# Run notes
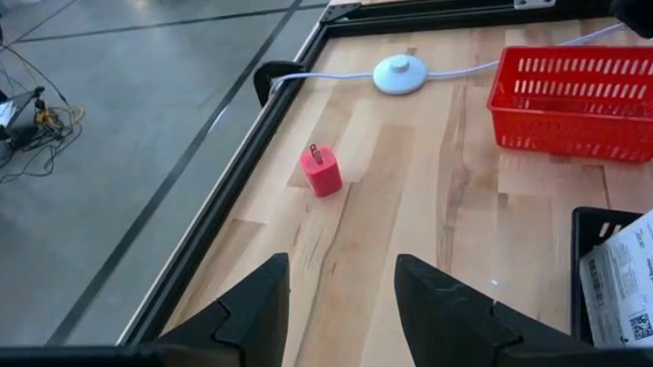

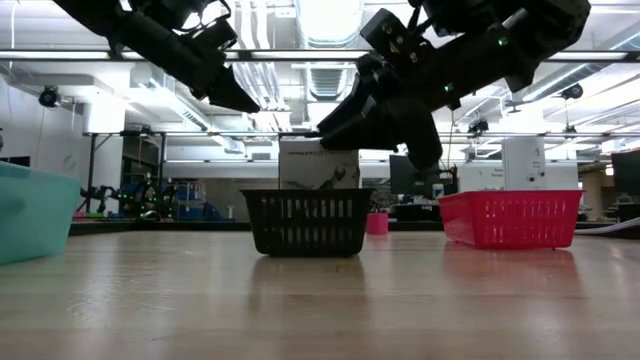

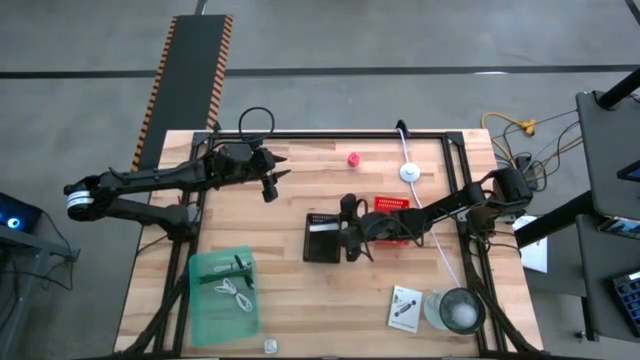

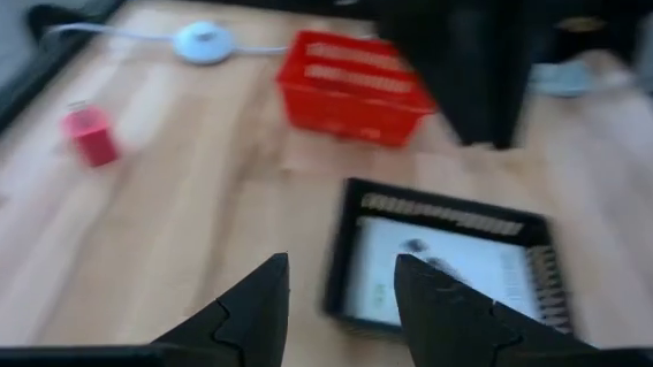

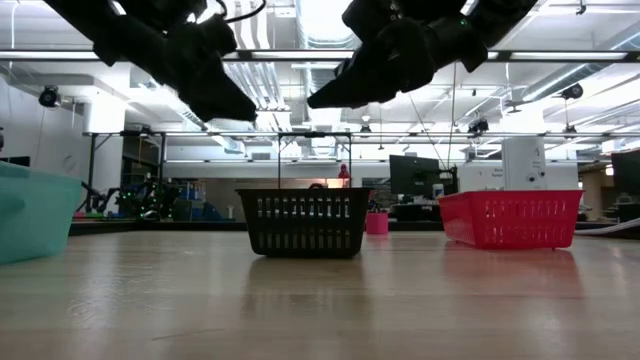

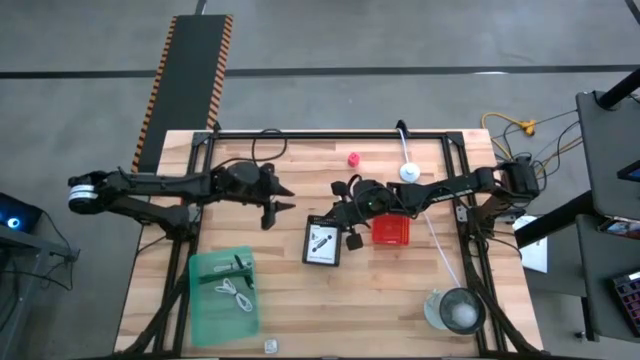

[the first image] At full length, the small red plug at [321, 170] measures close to 5.7 cm.
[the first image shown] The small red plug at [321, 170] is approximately 3.6 cm in width.
